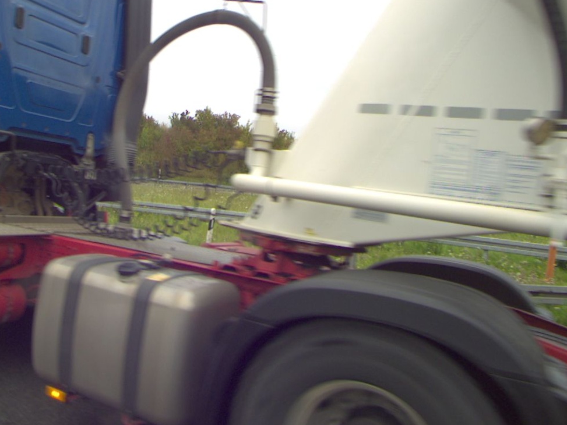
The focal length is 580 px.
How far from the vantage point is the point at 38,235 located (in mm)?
3581

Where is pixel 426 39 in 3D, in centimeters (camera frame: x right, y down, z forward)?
(73, -87, 313)

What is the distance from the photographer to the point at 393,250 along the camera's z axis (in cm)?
299

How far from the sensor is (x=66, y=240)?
363cm

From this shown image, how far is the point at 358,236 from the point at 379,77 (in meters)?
0.79

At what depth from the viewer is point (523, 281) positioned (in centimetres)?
365

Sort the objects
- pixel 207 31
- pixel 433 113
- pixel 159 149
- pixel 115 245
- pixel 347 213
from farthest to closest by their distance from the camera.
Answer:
pixel 159 149 > pixel 207 31 > pixel 115 245 > pixel 347 213 > pixel 433 113

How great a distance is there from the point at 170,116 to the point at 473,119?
216 cm

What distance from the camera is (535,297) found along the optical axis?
142 inches

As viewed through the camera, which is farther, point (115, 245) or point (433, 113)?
point (115, 245)

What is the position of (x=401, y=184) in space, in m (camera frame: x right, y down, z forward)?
(0.56, -0.14, 2.99)

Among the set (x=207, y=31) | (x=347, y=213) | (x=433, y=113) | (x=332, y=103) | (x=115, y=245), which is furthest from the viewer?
(x=207, y=31)

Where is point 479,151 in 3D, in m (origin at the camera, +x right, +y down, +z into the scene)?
(0.90, -0.28, 2.90)

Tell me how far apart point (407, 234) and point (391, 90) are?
2.53 ft

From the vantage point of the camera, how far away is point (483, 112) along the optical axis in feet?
9.15

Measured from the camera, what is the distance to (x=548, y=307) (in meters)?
3.50

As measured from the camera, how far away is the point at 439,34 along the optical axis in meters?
3.06

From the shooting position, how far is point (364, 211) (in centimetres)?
295

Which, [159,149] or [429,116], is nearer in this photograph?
[429,116]

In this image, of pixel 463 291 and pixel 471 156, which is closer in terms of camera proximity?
pixel 471 156

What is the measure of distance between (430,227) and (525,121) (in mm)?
609

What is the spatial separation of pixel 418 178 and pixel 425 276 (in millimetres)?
1067

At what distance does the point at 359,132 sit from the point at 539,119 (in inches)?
35.9
